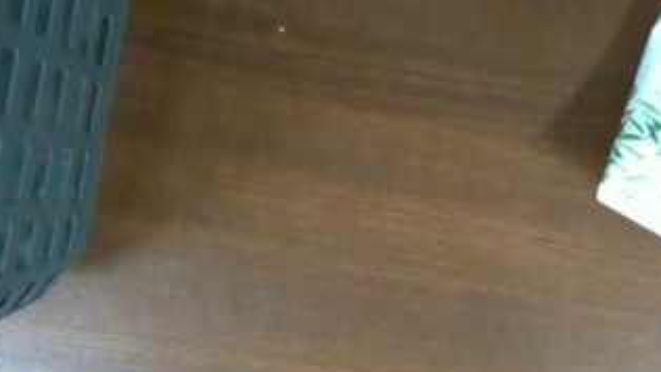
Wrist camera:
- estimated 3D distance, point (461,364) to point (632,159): 16.2 centimetres.
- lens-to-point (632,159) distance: 36.5 centimetres.
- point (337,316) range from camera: 42.1 centimetres.
